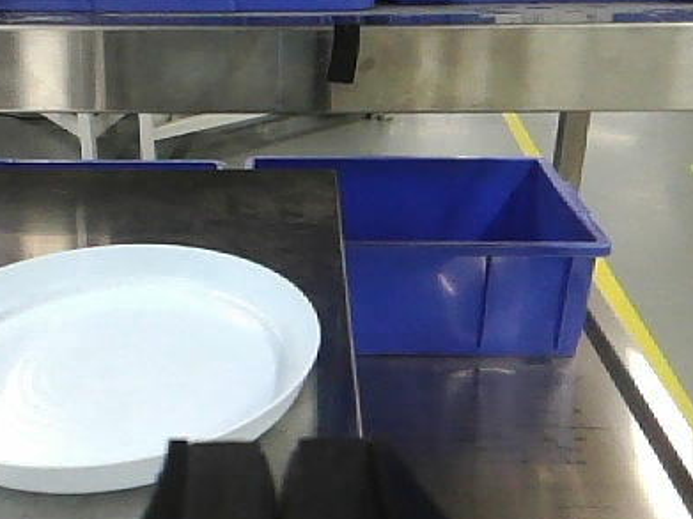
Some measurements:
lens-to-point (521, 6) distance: 73.1 cm
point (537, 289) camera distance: 112.9 cm
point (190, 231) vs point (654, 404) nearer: Point (190, 231)
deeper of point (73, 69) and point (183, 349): Point (73, 69)
